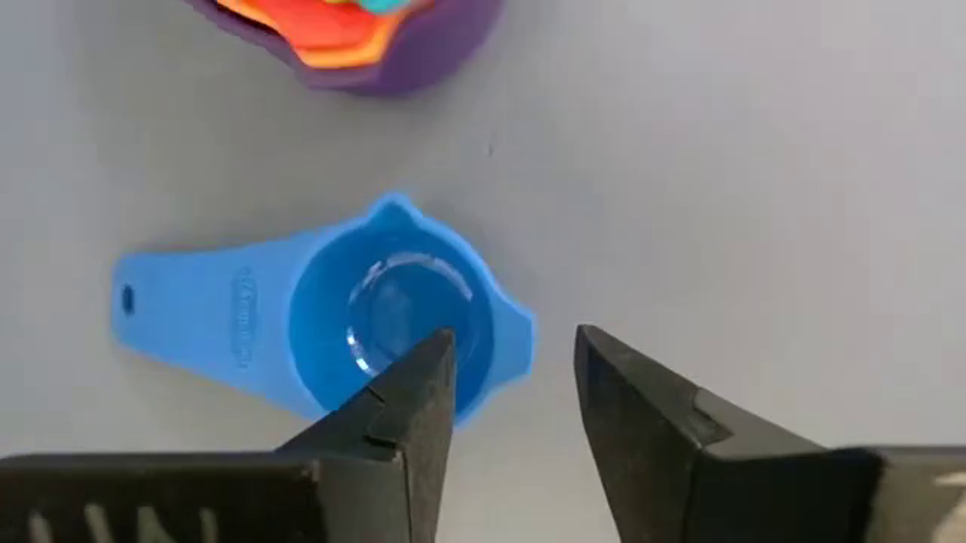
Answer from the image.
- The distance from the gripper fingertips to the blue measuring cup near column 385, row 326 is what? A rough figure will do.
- 0.05 m
